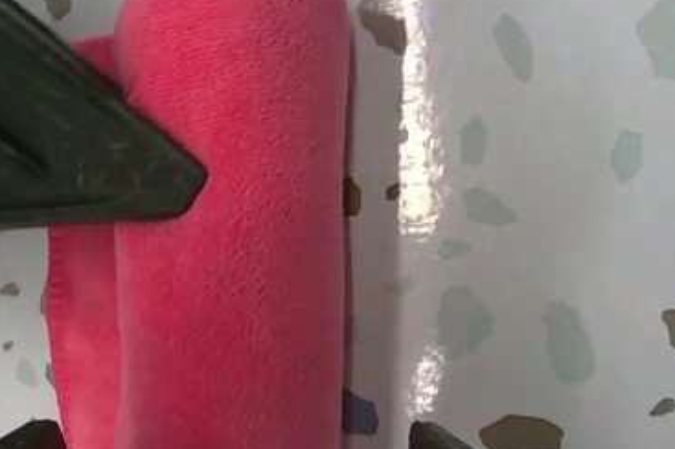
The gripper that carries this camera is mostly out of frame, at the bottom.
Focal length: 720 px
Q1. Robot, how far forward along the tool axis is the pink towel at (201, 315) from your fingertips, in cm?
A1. 2.8

